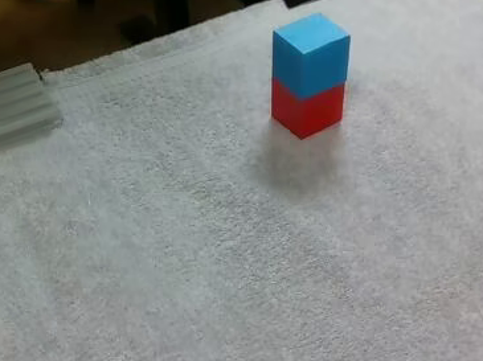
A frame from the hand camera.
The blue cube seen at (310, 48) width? 5.8 centimeters.
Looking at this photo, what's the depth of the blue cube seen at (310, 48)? 55.0 centimeters.
